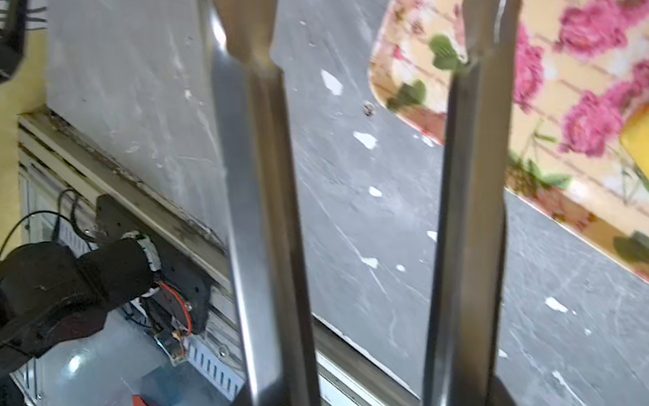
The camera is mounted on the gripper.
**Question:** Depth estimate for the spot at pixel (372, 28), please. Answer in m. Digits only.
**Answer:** 0.322

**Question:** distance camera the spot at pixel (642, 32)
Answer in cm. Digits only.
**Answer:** 22.3

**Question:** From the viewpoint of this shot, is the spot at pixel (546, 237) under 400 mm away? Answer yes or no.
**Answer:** Yes.

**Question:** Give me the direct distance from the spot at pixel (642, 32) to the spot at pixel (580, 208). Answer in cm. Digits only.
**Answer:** 9.6

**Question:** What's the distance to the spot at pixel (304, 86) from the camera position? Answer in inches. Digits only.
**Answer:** 14.8

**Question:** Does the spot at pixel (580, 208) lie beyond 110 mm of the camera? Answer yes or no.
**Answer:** Yes.

